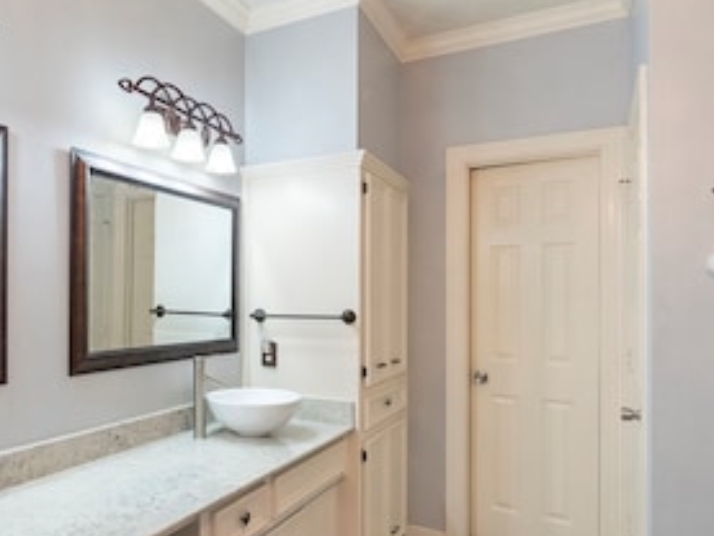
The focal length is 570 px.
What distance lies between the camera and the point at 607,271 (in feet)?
9.76

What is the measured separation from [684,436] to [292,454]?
1.21 metres

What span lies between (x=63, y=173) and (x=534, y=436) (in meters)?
2.57

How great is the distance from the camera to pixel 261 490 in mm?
1793

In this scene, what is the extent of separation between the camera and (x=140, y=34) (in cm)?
208

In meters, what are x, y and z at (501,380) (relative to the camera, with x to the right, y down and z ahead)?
(0.69, 0.60, 3.19)

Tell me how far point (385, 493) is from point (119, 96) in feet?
6.98

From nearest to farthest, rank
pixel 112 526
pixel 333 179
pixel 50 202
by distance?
pixel 112 526 → pixel 50 202 → pixel 333 179

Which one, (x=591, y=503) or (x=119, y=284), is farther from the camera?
(x=591, y=503)

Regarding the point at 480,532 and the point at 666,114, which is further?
the point at 480,532

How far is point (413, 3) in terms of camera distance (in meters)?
2.87

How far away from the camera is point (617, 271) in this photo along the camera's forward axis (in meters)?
2.95

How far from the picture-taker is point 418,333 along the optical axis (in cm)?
316

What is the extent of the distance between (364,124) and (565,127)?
3.24ft

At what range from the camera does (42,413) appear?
5.17 feet

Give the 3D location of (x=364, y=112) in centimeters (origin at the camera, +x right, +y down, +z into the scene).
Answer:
(-2, -70, 271)

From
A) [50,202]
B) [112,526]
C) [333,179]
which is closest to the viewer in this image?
[112,526]

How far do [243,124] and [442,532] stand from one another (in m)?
2.30

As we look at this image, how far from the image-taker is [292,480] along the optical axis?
2.02 meters

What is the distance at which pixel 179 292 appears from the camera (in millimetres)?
2236

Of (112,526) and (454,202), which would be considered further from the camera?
(454,202)

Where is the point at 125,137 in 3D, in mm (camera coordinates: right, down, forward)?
(-859, -466, 1959)

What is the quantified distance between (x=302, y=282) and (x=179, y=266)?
59cm
